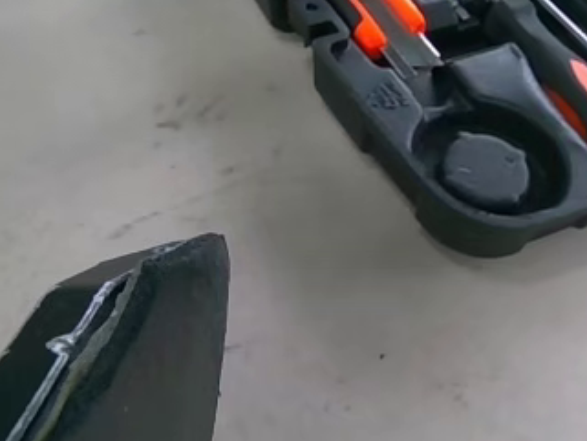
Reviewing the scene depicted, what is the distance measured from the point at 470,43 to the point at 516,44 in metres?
0.030

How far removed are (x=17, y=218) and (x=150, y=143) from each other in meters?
0.051

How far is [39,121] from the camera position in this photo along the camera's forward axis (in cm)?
27.1

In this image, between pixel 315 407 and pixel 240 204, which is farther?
pixel 240 204

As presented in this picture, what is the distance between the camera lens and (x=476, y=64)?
0.909 feet

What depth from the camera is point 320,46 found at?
272mm

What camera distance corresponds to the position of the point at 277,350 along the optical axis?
0.229 m

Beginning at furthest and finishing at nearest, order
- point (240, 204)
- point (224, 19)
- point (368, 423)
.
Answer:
point (224, 19), point (240, 204), point (368, 423)

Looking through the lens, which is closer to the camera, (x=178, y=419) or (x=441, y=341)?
(x=178, y=419)

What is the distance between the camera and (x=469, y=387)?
22.6cm

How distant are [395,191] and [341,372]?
0.239 ft

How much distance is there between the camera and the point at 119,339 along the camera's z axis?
0.234 feet

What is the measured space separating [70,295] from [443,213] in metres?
0.180

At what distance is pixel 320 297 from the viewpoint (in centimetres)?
24.0

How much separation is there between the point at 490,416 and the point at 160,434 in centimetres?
16.6

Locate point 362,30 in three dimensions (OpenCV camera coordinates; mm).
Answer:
(27, -75, 282)

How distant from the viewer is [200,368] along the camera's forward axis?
0.090 m

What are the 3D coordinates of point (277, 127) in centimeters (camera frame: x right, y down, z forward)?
(-0.6, -3.5, 27.8)

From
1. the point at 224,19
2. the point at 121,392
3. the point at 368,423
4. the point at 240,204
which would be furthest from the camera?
the point at 224,19

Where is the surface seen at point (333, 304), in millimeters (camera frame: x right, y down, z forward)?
(14, 28, 239)

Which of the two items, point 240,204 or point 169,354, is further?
point 240,204

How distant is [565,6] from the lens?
12.34 inches
